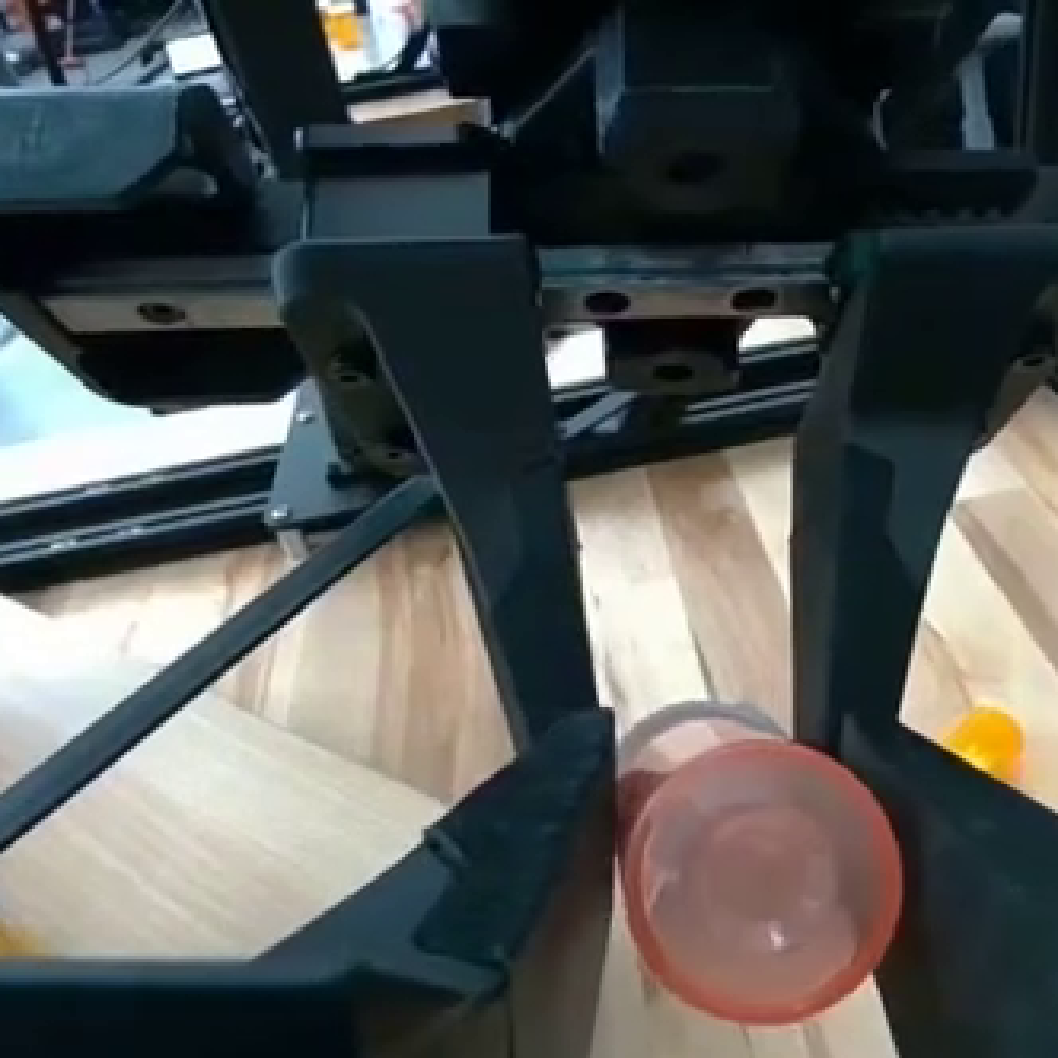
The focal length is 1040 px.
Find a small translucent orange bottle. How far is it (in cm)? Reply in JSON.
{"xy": [760, 846], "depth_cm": 8.2}
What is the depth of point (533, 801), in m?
0.081
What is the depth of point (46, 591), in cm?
54.1
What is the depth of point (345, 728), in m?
0.429
